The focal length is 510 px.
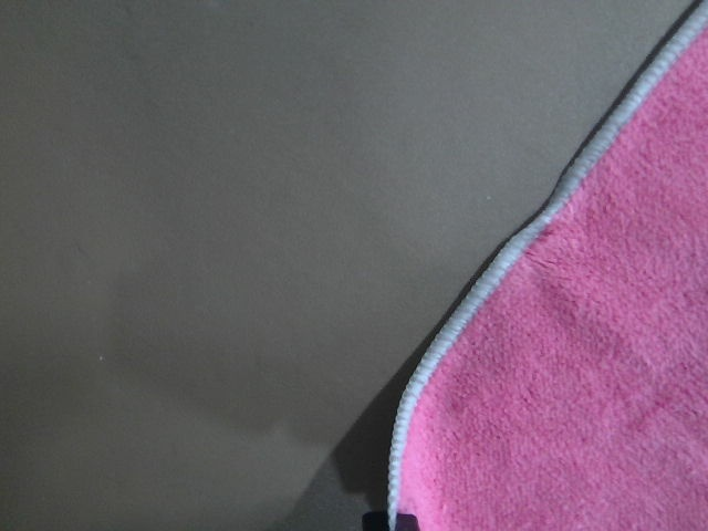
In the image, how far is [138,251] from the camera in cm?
17.5

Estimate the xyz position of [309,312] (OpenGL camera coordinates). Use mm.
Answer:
(-16, -15, -176)

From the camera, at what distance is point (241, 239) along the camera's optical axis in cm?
17.6

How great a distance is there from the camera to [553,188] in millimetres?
177

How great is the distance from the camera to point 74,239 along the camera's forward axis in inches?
6.86

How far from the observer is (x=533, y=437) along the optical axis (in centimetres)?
17.7

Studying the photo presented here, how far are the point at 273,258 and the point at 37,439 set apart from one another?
0.10m

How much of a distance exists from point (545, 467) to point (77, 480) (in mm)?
161

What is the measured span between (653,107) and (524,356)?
9.6 cm

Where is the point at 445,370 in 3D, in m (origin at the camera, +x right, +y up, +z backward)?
(0.031, -0.034, -0.175)

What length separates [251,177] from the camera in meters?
0.17

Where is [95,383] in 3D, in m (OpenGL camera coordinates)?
(-0.088, -0.039, -0.175)

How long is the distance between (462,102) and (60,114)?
13.7 cm

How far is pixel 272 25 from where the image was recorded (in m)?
0.17

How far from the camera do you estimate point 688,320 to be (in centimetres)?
17.5

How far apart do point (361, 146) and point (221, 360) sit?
0.09m

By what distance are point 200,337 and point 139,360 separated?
2.2 cm

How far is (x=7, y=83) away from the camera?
0.568ft
